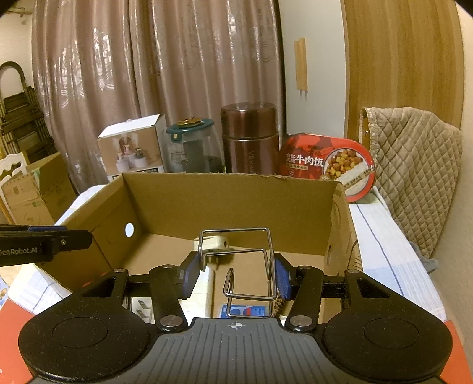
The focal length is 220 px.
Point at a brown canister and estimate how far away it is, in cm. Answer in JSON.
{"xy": [250, 135], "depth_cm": 39.5}
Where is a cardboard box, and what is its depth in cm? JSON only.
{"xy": [307, 218], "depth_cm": 28.6}
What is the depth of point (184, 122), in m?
0.43
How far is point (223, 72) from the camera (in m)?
1.11
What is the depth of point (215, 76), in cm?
113.9
